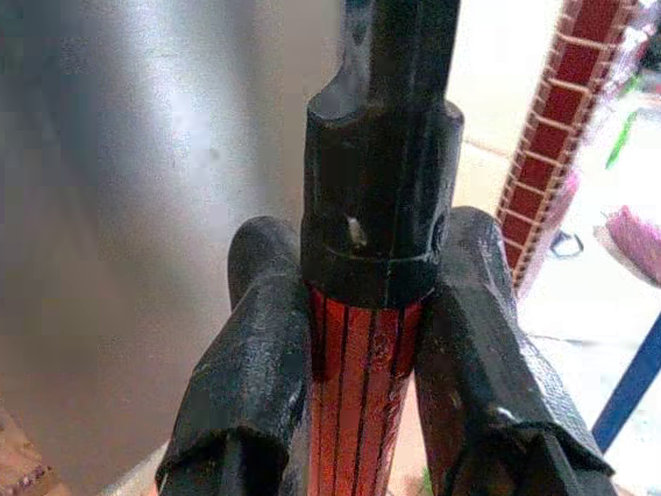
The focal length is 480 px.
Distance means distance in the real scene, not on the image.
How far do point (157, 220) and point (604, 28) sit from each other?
0.564 m

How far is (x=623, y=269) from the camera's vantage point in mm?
1282

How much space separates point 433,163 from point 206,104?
20.82 inches

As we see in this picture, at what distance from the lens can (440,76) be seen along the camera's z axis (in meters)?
0.060

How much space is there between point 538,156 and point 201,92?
0.454m

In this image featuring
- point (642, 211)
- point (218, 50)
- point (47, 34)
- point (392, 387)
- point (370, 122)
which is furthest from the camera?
point (642, 211)

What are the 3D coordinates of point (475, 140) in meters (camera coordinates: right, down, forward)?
(0.219, -0.164, 0.715)

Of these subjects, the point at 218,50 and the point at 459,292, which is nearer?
the point at 459,292

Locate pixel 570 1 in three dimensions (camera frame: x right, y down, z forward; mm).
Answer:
(279, -286, 544)

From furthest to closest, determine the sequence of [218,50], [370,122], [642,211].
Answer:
[642,211] > [218,50] > [370,122]

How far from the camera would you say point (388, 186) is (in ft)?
0.210

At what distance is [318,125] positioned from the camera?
0.208ft

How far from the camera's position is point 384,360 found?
81 millimetres

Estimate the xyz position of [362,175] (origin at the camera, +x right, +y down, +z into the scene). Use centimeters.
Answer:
(0.4, -1.0, 6.4)

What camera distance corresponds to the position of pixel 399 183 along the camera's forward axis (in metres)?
0.064

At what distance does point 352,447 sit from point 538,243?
0.700 meters

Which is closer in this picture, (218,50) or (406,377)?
(406,377)

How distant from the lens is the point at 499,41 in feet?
2.045

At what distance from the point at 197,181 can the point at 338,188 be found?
55.6 cm

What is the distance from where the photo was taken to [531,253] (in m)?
0.734

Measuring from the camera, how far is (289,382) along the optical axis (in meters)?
0.061

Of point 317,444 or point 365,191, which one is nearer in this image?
point 365,191

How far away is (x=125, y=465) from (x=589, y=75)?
883 millimetres
